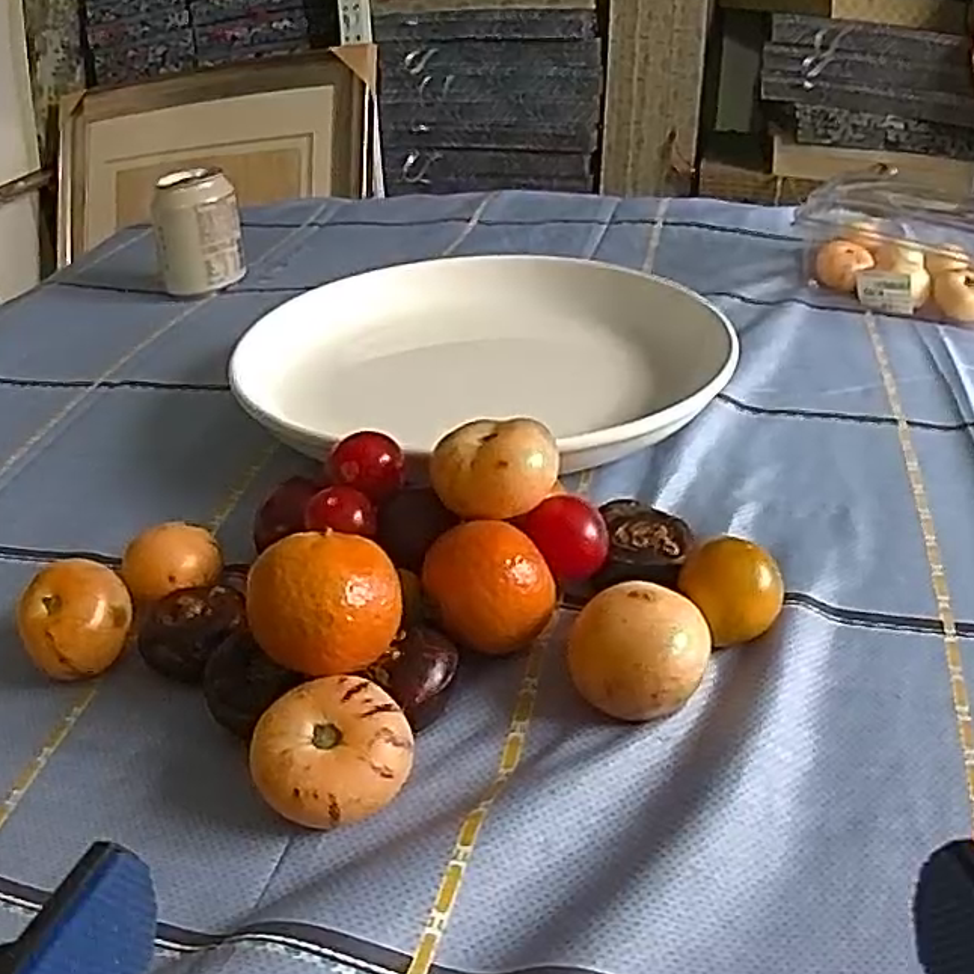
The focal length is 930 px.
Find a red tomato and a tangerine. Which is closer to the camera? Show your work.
Red tomato: at (566, 529), depth ≈ 31.9 cm
Tangerine: at (323, 603), depth ≈ 26.3 cm
Comparison: 26.3 < 31.9
Answer: tangerine
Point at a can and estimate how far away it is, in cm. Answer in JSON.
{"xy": [198, 229], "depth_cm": 60.4}
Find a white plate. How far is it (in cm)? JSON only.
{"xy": [407, 352], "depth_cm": 51.0}
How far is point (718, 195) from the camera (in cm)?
143.8
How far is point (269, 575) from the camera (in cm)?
26.8
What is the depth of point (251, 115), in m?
1.396
